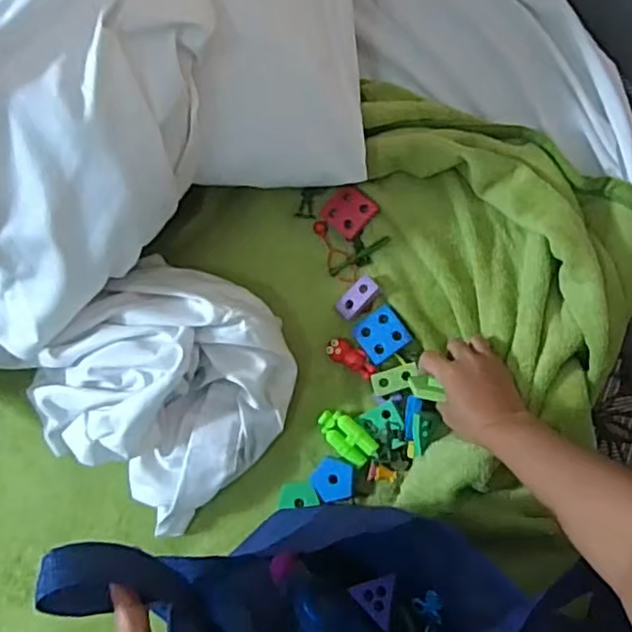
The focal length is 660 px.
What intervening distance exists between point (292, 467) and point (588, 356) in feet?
1.127

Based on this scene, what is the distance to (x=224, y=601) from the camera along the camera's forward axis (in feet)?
1.466

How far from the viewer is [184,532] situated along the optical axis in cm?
75.3

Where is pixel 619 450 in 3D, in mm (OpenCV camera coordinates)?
(327, 144, 673)

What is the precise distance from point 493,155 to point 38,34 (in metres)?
0.440

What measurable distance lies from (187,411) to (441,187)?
378mm

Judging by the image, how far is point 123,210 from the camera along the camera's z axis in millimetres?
621

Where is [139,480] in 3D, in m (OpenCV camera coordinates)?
(-0.191, 0.184, 0.758)

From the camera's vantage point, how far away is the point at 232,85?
0.650m

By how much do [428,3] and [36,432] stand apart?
27.31 inches

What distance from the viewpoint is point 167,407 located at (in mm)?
737

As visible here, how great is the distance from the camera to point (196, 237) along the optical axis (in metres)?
0.791

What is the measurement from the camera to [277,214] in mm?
781

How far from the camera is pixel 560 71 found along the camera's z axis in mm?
735

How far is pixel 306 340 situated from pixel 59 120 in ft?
1.083

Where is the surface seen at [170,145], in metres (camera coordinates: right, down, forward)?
(-0.125, -0.151, 0.612)

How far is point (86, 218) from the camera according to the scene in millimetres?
613

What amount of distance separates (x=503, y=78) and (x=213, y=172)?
36.1cm
